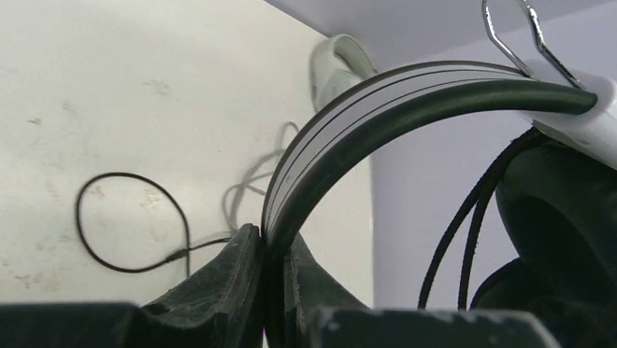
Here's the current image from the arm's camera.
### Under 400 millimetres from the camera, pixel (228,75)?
no

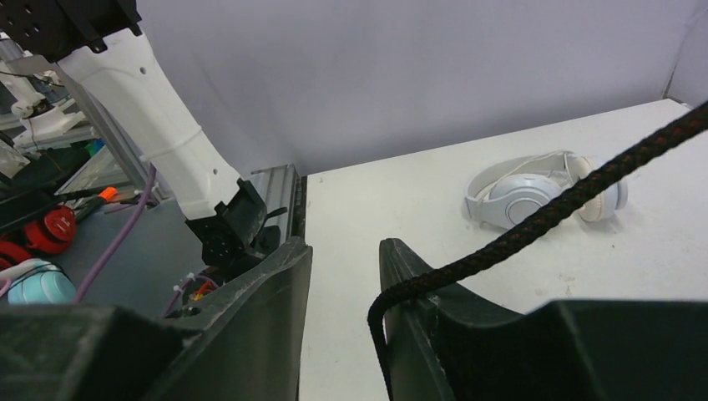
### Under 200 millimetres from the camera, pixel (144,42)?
no

